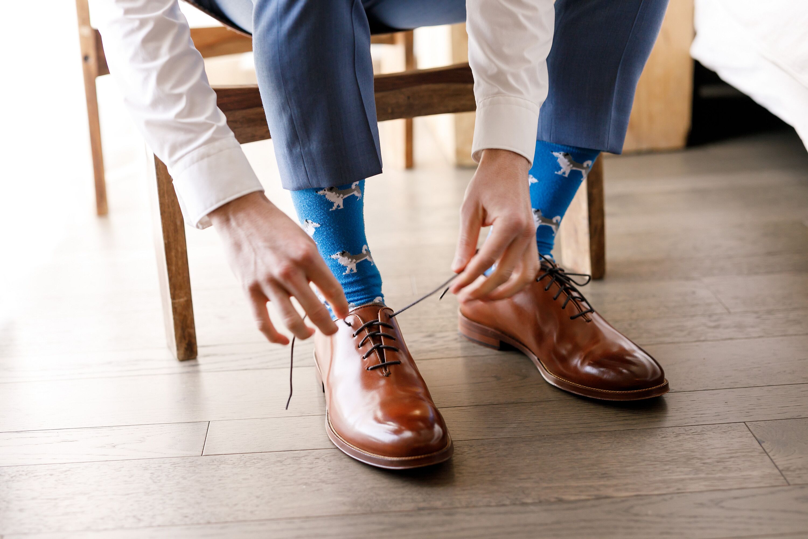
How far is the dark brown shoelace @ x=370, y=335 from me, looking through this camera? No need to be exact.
Looks like 1115 mm.

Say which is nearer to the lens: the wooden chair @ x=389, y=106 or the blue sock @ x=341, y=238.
The blue sock is the nearer one.

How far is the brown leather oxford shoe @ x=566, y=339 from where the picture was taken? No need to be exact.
About 1190 mm.

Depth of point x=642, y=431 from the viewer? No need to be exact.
Approximately 1095 mm.

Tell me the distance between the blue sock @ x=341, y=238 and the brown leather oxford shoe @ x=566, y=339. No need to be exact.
Roughly 291 mm.

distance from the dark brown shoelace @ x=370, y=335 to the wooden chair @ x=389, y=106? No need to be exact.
Around 381 mm, point to point.

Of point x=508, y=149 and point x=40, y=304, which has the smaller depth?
It looks like point x=508, y=149 is nearer.

